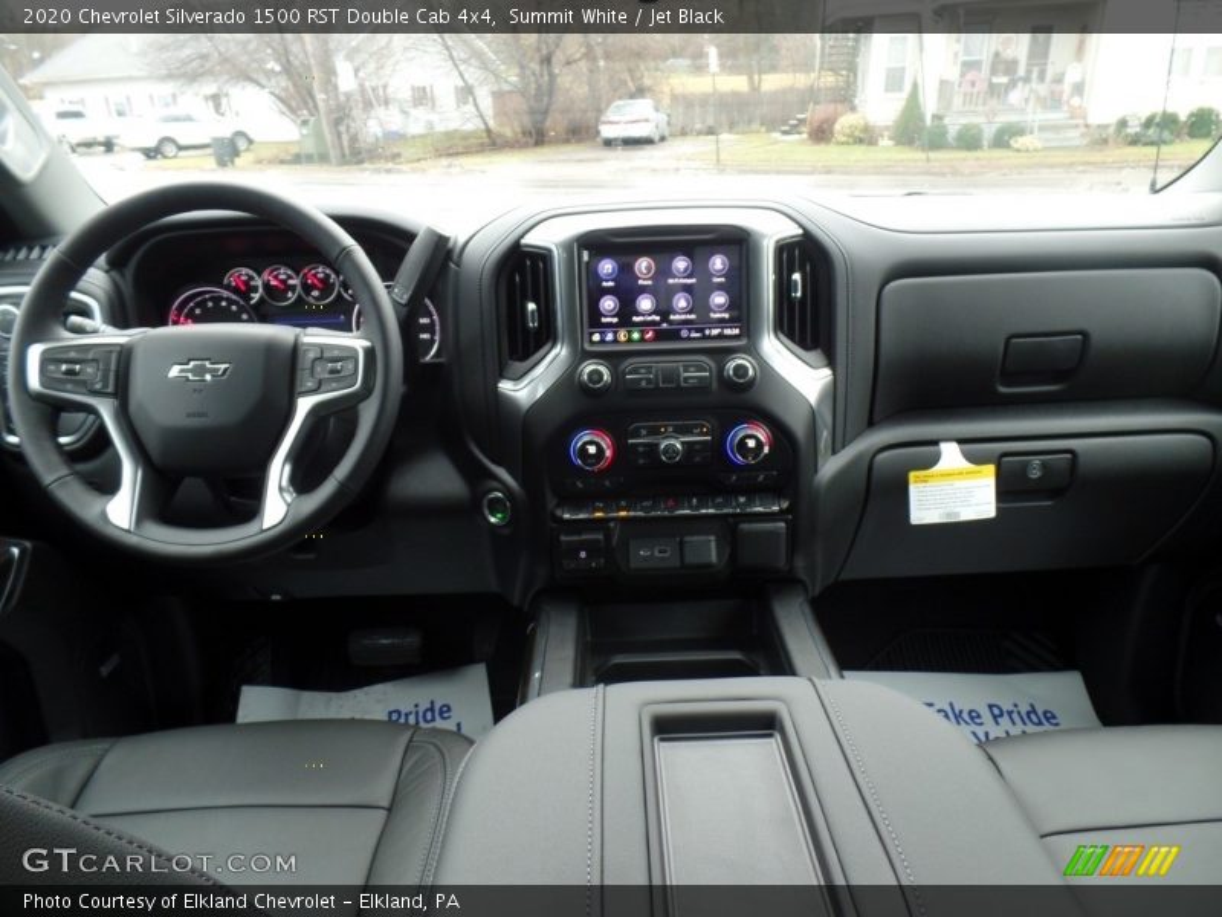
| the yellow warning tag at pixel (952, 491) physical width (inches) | 4 |
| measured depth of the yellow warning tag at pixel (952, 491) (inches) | 62 |
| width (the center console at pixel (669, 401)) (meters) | 0.38 |
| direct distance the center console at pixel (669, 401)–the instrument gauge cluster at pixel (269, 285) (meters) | 0.52 |
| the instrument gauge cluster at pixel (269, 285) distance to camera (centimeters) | 157 |
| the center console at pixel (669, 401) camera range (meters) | 1.50 |
